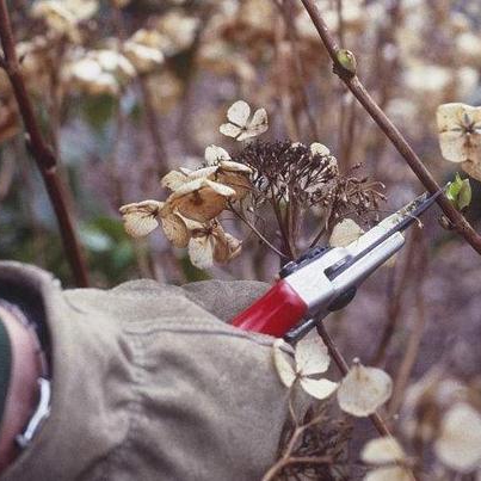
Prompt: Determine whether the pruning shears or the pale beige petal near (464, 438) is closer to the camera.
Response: pale beige petal

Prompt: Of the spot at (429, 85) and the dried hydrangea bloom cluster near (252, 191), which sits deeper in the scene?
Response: spot at (429, 85)

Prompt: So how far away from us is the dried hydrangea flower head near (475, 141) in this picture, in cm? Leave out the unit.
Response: 74.5

